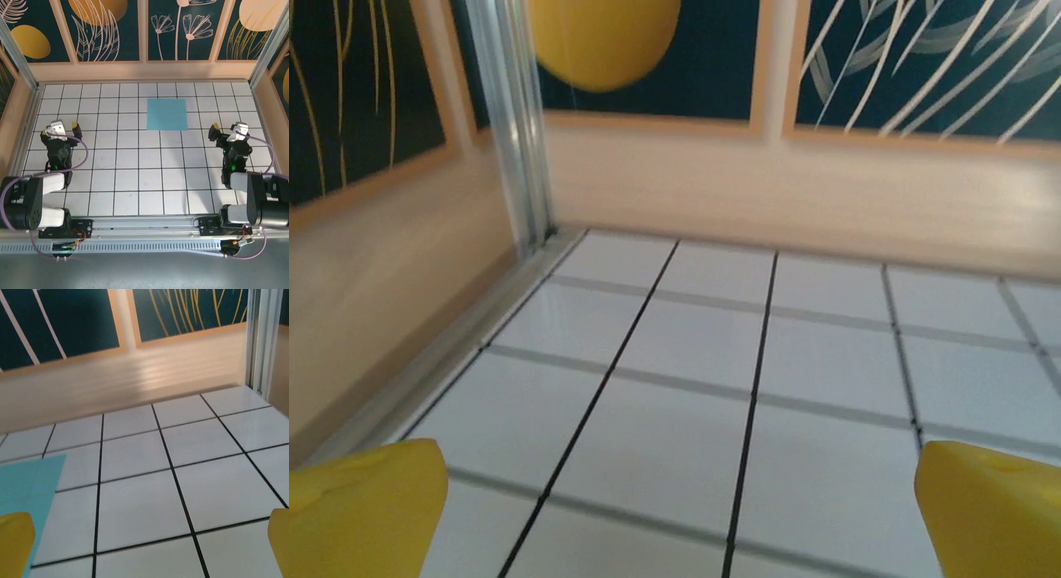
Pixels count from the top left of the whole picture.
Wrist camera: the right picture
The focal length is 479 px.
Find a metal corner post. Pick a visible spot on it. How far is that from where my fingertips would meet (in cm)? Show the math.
Where the fingertips would meet: pixel (680, 464), depth ≈ 9.4 cm
Metal corner post: pixel (512, 120), depth ≈ 48.1 cm
Forward = object depth − fingertip depth = 48.1 − 9.4 = 38.7 cm
Right of the fingertips ≈ -16.3 cm
Down from the fingertips ≈ -20.7 cm
Total distance = √(forward² + right² + down²) = √(38.7² + (-16.3)² + (-20.7)²) = 46.8 cm
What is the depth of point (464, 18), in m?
0.42
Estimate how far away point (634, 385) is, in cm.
32.0
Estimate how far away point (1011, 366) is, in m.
0.33
